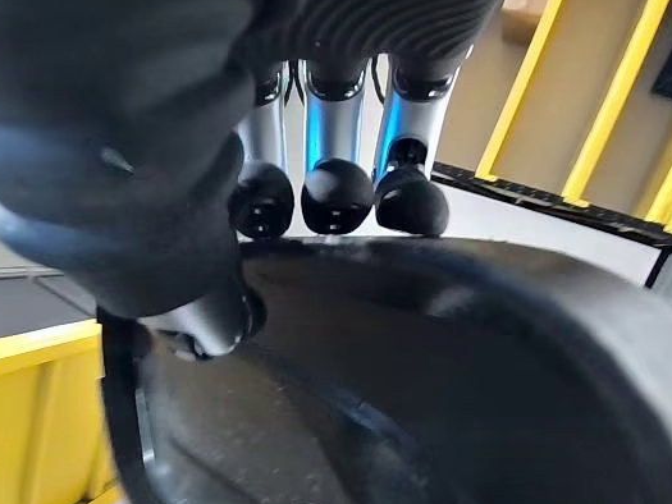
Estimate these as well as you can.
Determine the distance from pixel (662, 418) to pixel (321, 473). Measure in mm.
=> It's about 103 mm.
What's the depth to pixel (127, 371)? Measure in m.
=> About 0.199 m from the camera.
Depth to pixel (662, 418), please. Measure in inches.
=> Somewhere near 3.3 in.
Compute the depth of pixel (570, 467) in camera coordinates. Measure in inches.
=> It's about 3.8 in away.
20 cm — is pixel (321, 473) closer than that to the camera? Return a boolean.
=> true
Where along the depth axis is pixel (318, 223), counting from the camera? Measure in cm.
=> About 12.4 cm.
